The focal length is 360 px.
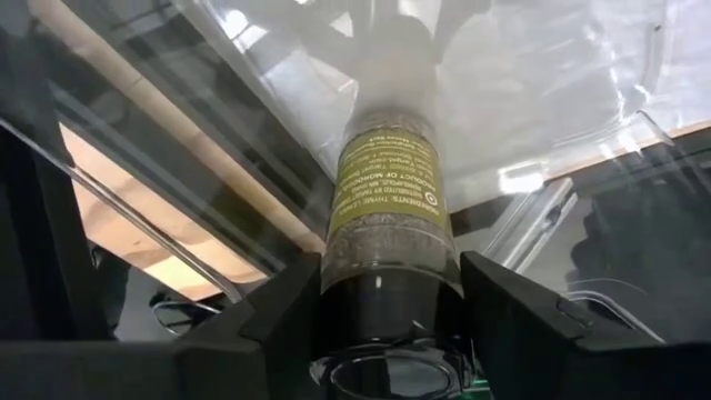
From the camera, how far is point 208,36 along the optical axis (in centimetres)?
14.9

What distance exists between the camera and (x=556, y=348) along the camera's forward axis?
6.3 centimetres

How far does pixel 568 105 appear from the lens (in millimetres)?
154

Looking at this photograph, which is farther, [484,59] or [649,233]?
[649,233]

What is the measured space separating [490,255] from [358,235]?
102mm

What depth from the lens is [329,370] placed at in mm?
91

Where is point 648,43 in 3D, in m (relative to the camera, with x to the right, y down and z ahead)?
(0.108, -0.060, 0.133)

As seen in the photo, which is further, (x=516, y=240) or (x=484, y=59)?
(x=516, y=240)

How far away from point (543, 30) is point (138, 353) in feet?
0.512

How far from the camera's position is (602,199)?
0.616 ft

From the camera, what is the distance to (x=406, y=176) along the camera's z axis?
12.5 cm

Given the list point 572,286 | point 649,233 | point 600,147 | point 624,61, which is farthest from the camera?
point 572,286

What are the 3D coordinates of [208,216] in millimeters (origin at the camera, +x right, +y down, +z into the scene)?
(-90, 8, 216)

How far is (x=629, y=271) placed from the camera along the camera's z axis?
22.8 centimetres

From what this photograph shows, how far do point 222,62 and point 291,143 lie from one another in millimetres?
49

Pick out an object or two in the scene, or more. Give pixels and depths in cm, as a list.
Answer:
- spice jar (387, 212): 11.2 cm

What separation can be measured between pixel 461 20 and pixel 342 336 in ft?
0.391

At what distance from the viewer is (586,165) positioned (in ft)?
0.571
